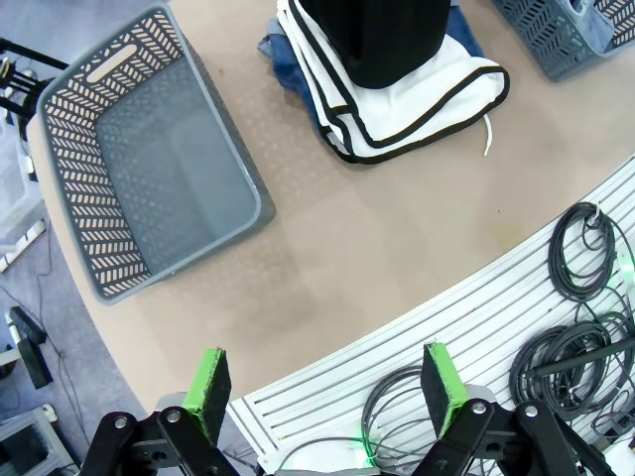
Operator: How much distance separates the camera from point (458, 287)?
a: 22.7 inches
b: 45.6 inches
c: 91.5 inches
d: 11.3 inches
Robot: a
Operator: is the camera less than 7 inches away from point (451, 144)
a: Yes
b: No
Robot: b
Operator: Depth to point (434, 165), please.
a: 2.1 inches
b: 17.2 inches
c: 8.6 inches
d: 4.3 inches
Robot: b
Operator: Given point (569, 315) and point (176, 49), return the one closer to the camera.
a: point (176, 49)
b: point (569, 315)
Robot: a
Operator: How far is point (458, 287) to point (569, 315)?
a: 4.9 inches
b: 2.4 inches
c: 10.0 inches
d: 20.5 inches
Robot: c
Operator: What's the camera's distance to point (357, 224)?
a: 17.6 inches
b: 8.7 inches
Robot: a
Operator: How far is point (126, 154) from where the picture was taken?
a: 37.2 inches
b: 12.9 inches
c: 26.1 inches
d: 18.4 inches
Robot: d
